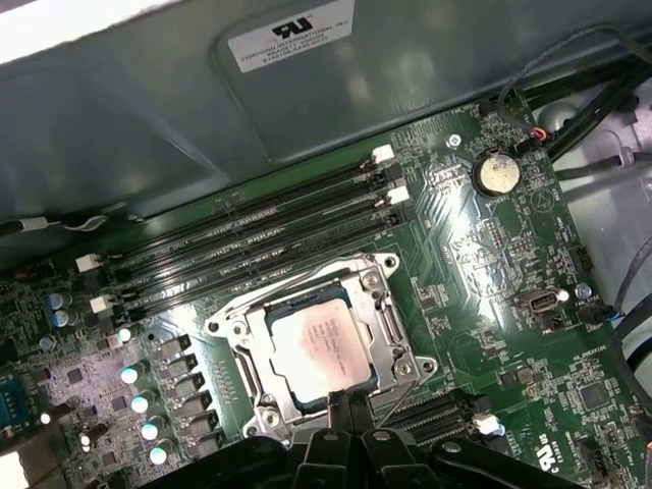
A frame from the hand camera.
To grasp the round coin battery, what opening width is needed in centimeters? Return JSON.
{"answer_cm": 2.3}
How far is the round coin battery from me, looking through this camera in centimeters? Return JSON.
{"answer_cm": 20.0}
How far is the cpu at (x=317, y=350) located from the motherboard at (x=480, y=256) in centimeters? Return JSON.
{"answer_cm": 9.5}
